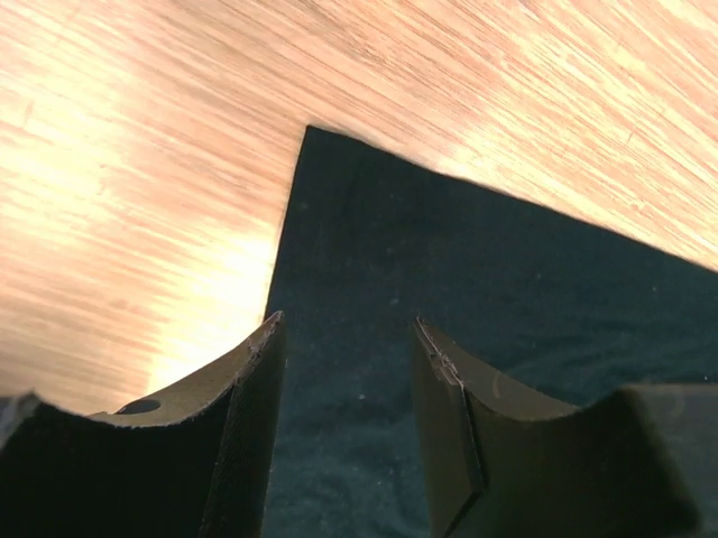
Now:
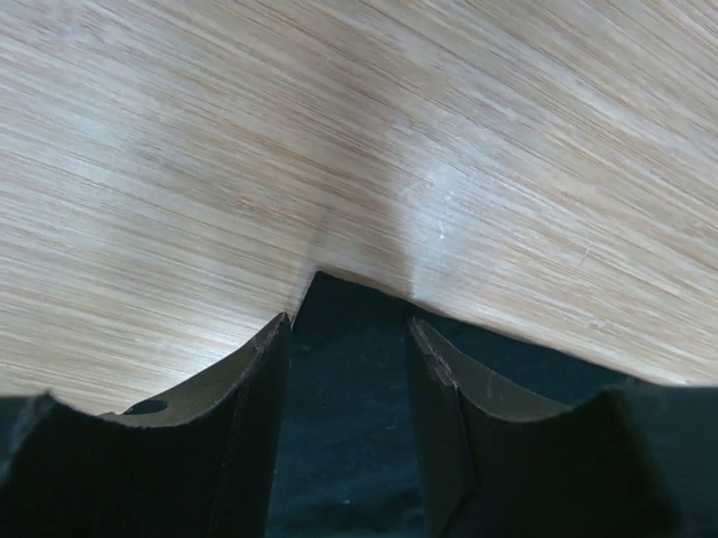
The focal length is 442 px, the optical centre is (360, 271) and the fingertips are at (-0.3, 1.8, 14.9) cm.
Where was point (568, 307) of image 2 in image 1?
[615, 184]
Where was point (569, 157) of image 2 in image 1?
[627, 32]
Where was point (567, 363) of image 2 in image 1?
[611, 242]
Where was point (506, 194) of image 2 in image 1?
[574, 63]
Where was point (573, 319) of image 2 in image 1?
[619, 198]
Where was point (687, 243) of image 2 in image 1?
[713, 126]
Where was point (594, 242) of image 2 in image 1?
[640, 118]
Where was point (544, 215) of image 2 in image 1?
[603, 87]
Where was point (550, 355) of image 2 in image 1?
[597, 233]
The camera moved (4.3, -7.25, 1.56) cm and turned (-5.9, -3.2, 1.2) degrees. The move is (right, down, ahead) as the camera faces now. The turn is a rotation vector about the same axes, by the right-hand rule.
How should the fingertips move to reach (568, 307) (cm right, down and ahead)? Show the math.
Match in image 1: (615, 184)
Lens distortion: small
With the camera's turn undone = (615, 184) rotated by (5.9, 3.2, -1.2) degrees = (654, 126)
Shift in y = 126 - 307 = -181 px
Pixels from centre = 126 - 271 = -145 px
Depth = (focal length * move down - pixels from centre * move ahead) / shift = (442 * (-7.25) - (-145) * 1.56) / (-181) = (-3204.5 - (-226.2)) / (-181) = -2978.3 / (-181) = 16.5 cm
Right of the camera = (x - centre x) * depth / focal length = (568 - 360) * 16.5 / 442 = 7.8 cm
Down from the camera = (y - centre y) * depth / focal length = (307 - 271) * 16.5 / 442 = 1.3 cm
From the fingertips = (right, down, depth) - fingertips = (7.8, 1.3, 16.5) - (-0.3, 1.8, 14.9) = (8.1, -0.5, 1.6) cm
Is that point where the fingertips would close? no
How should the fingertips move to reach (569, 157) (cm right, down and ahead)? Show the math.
Match in image 1: (627, 32)
Lens distortion: small
With the camera's turn undone = (627, 32) rotated by (5.9, 3.2, -1.2) degrees = (675, -48)
Shift in y = -48 - 157 = -205 px
Pixels from centre = -48 - 271 = -319 px
Depth = (focal length * move down - pixels from centre * move ahead) / shift = (442 * (-7.25) - (-319) * 1.56) / (-205) = (-3204.5 - (-497.64)) / (-205) = -2706.86 / (-205) = 13.2 cm
Right of the camera = (x - centre x) * depth / focal length = (569 - 360) * 13.2 / 442 = 6.2 cm
Down from the camera = (y - centre y) * depth / focal length = (157 - 271) * 13.2 / 442 = -3.4 cm
From the fingertips = (right, down, depth) - fingertips = (6.2, -3.4, 13.2) - (-0.3, 1.8, 14.9) = (6.5, -5.2, -1.7) cm
Is that point where the fingertips would close? no
